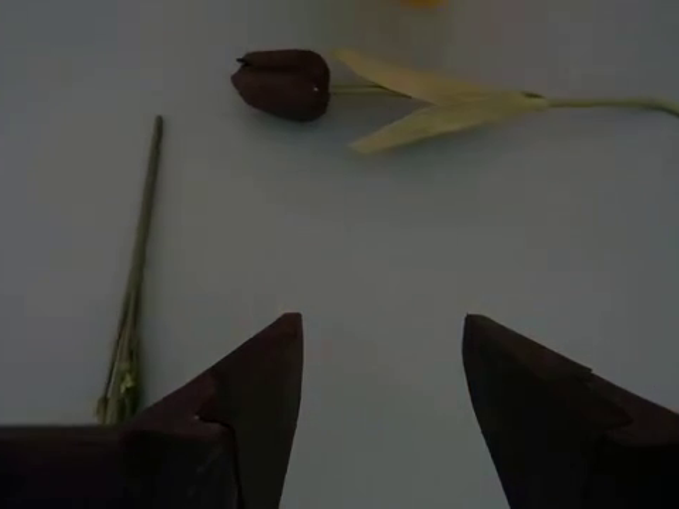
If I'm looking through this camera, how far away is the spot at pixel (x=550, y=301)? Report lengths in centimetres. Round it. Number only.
23
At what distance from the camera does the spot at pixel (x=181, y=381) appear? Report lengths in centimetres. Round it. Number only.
21
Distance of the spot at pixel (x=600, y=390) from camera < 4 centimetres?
no
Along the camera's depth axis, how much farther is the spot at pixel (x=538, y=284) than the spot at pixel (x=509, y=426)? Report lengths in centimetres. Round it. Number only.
15
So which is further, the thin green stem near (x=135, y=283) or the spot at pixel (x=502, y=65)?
spot at pixel (x=502, y=65)
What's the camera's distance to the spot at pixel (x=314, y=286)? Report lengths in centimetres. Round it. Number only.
22
